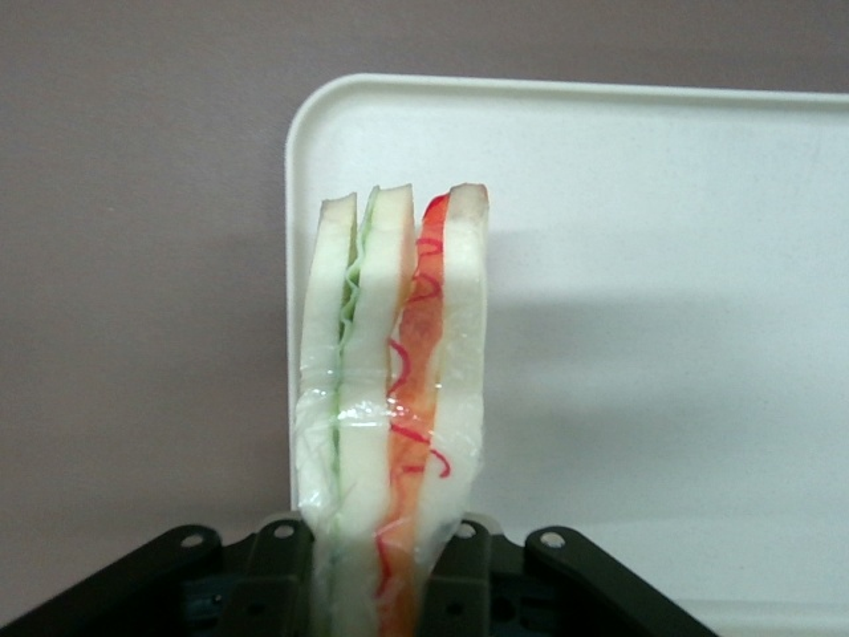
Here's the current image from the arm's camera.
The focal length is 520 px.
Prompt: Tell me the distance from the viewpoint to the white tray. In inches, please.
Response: 9.6

